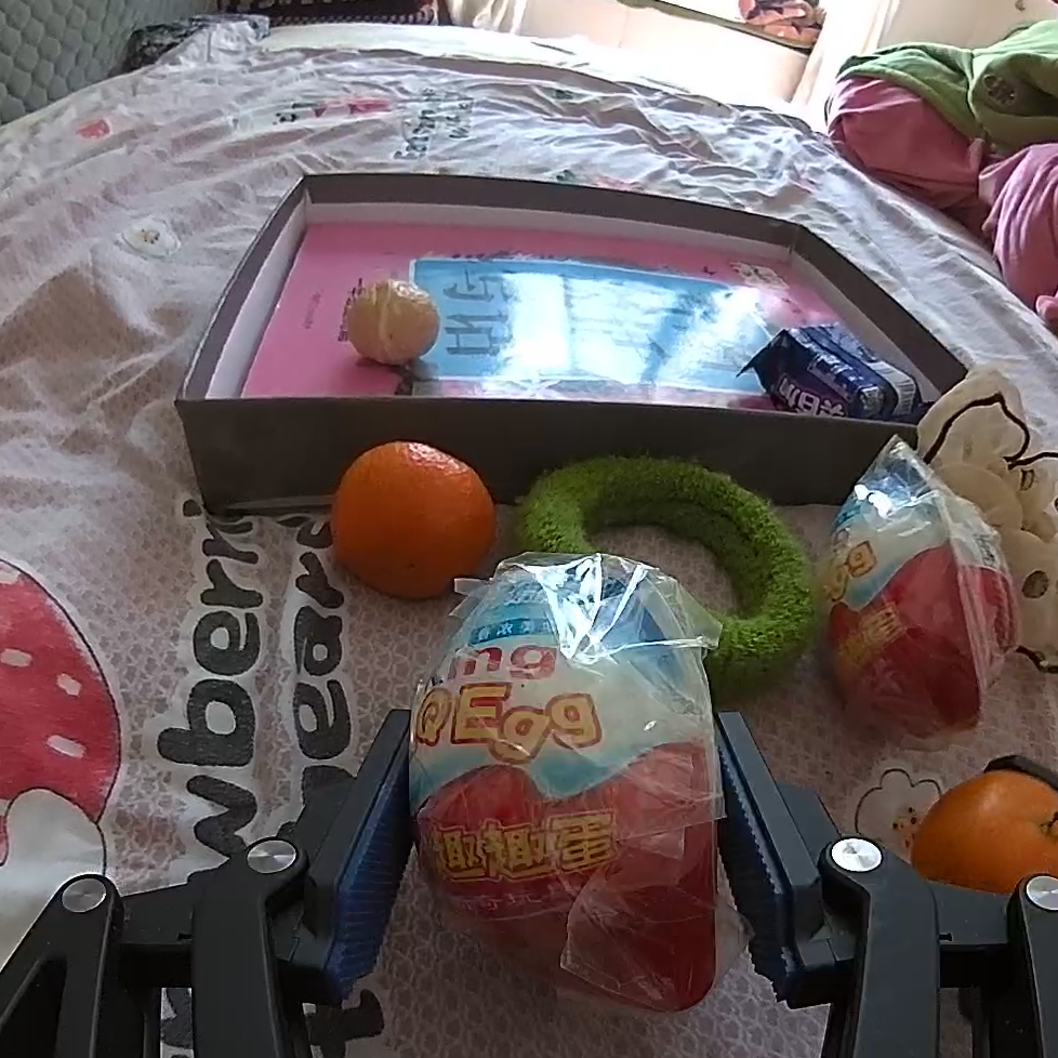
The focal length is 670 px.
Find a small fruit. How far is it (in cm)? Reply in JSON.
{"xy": [410, 512], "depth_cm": 14.8}
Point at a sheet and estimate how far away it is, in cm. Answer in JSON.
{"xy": [122, 683], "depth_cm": 12.2}
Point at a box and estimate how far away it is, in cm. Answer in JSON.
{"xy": [278, 424], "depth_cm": 15.9}
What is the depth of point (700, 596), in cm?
17.3
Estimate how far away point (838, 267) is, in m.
0.34
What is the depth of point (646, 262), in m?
0.34
